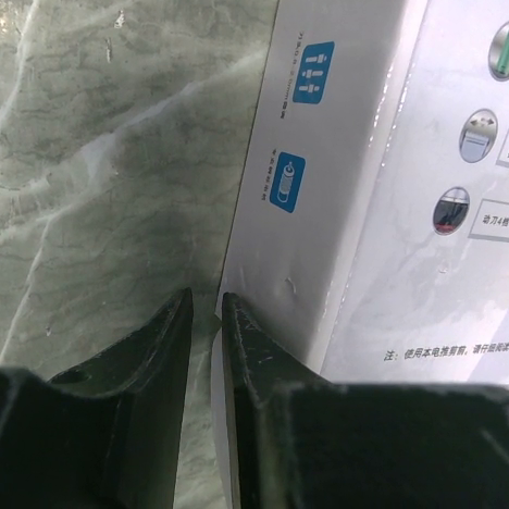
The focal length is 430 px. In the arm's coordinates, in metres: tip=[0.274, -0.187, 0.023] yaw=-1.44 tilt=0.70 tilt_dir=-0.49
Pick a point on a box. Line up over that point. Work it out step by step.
Box: at (401, 247)
Spot straight below the gripper: (194, 288)
Gap right in the picture ≈ 0.039 m
Gap up in the picture ≈ 0.029 m
Picture right, in the arm's axes = (cos(yaw), sin(yaw)) = (cos(-1.44), sin(-1.44)) = (0.130, -0.991)
Picture up, in the arm's axes = (-sin(yaw), cos(yaw)) = (0.991, 0.130)
Move = gap right × picture right + gap up × picture up = 0.039 × (0.130, -0.991) + 0.029 × (0.991, 0.130) = (0.034, -0.035) m
New position = tip + move = (0.274, -0.187) + (0.034, -0.035) = (0.308, -0.222) m
Length of the move = √(0.034² + (-0.035)²) = 0.049 m
Already lined up (within 0.02 m)? 0.049 ≥ 0.02, so no
